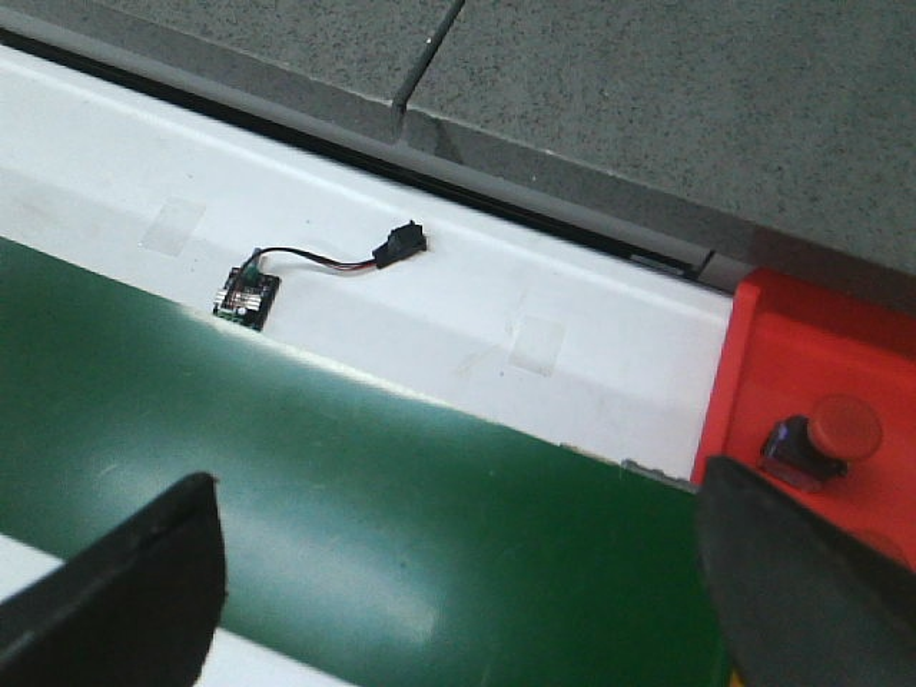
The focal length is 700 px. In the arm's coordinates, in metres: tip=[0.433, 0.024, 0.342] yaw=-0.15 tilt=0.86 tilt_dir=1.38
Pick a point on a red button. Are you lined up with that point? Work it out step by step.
Red button: pixel (845, 425)
Where the gripper would land if lowered vertically: (448, 646)
Offset right in the picture: about 0.213 m
Offset up in the picture: about 0.105 m
Picture right, in the arm's axes = (cos(yaw), sin(yaw)) = (cos(-0.15), sin(-0.15)) = (0.989, -0.149)
Picture up, in the arm's axes = (-sin(yaw), cos(yaw)) = (0.149, 0.989)
Move = offset right * picture right + offset up * picture up = 0.213 * (0.989, -0.149) + 0.105 * (0.149, 0.989) = (0.226, 0.072) m
New position = tip + move = (0.433, 0.024) + (0.226, 0.072) = (0.659, 0.096) m
Distance to move = sqrt(0.226^2 + 0.072^2) = 0.237 m
Lined up (within 0.02 m)? 0.237 >= 0.02, so no
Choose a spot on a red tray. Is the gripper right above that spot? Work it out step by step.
Red tray: pixel (803, 342)
Where the gripper would land if lowered vertically: (448, 646)
Offset right in the picture: about 0.245 m
Offset up in the picture: about 0.191 m
Picture right, in the arm's axes = (cos(yaw), sin(yaw)) = (cos(-0.15), sin(-0.15)) = (0.989, -0.149)
Picture up, in the arm's axes = (-sin(yaw), cos(yaw)) = (0.149, 0.989)
Move = offset right * picture right + offset up * picture up = 0.245 * (0.989, -0.149) + 0.191 * (0.149, 0.989) = (0.271, 0.152) m
New position = tip + move = (0.433, 0.024) + (0.271, 0.152) = (0.704, 0.176) m
Distance to move = sqrt(0.271^2 + 0.152^2) = 0.311 m
Lined up (within 0.02 m)? 0.311 >= 0.02, so no
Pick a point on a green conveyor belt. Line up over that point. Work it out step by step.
Green conveyor belt: pixel (415, 543)
Where the gripper would land if lowered vertically: (448, 646)
Offset right in the picture: about -0.016 m
Offset up in the picture: about 0.047 m
Picture right, in the arm's axes = (cos(yaw), sin(yaw)) = (cos(-0.15), sin(-0.15)) = (0.989, -0.149)
Picture up, in the arm's axes = (-sin(yaw), cos(yaw)) = (0.149, 0.989)
Move = offset right * picture right + offset up * picture up = -0.016 * (0.989, -0.149) + 0.047 * (0.149, 0.989) = (-0.009, 0.049) m
New position = tip + move = (0.433, 0.024) + (-0.009, 0.049) = (0.424, 0.073) m
Distance to move = sqrt((-0.009)^2 + 0.049^2) = 0.050 m
Lined up already (within 0.02 m)? 0.050 >= 0.02, so no
